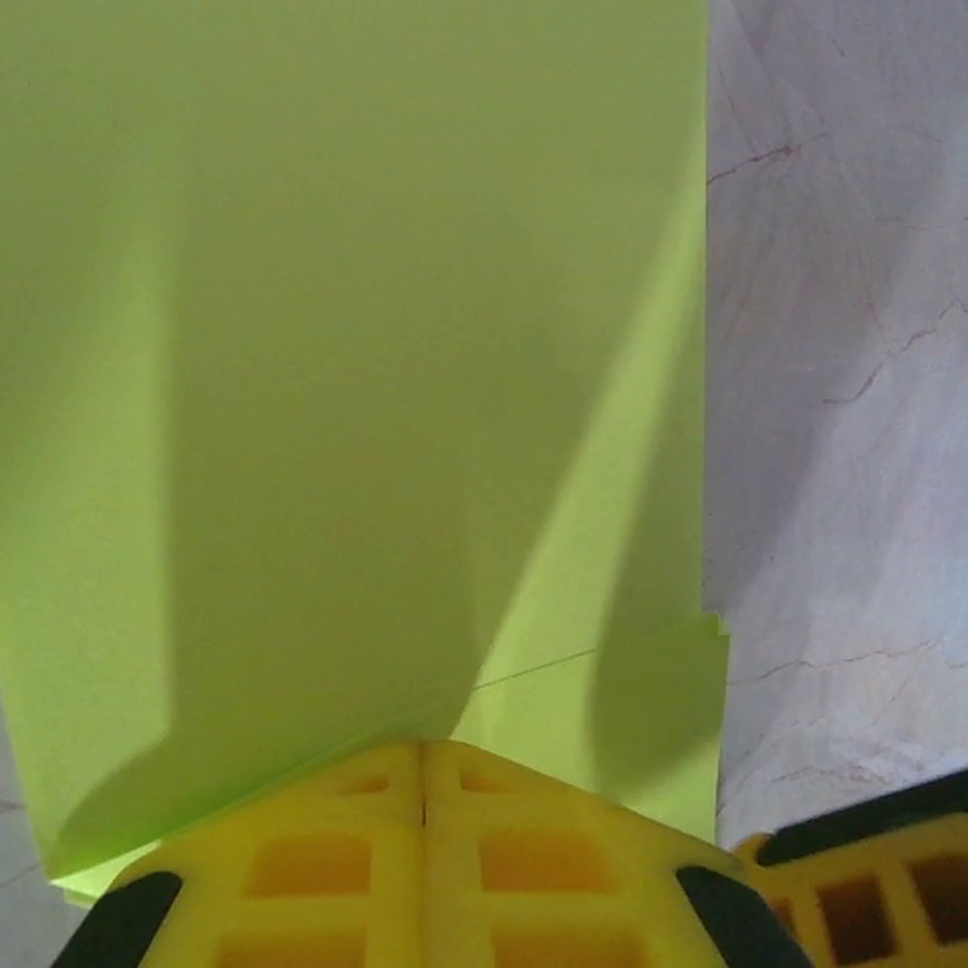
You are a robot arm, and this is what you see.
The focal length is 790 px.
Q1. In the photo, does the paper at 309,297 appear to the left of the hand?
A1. yes

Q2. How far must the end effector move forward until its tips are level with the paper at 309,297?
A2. Around 0.4 inches to go.

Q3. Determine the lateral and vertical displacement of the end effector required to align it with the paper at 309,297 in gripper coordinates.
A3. Move the gripper 0.4 inches left and 2.2 inches up.

